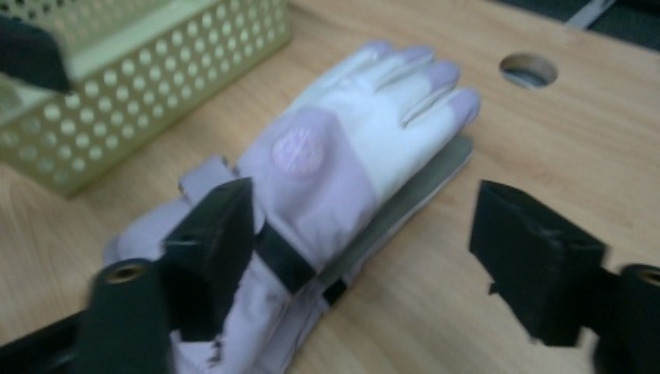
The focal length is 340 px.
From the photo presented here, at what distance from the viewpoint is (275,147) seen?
18.4 cm

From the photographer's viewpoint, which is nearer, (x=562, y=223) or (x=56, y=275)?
(x=562, y=223)

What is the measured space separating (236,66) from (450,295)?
0.908 ft

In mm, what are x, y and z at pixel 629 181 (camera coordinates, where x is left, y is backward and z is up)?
(-215, -241, 4)

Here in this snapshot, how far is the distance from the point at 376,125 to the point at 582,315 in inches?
5.55

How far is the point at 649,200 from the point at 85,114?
40.7 cm

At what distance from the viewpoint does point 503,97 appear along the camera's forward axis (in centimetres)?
29.7

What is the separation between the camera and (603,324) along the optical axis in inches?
2.60

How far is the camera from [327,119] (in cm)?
19.3

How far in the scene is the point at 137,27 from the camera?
41.0cm

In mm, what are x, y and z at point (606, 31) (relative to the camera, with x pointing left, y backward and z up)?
(-1035, -1257, 578)

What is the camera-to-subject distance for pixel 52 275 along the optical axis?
0.795 ft

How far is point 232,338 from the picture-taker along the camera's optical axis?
155 mm

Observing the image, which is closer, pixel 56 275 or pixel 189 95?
pixel 56 275

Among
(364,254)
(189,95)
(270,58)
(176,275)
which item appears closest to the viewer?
(176,275)

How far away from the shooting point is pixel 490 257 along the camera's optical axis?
0.09 meters

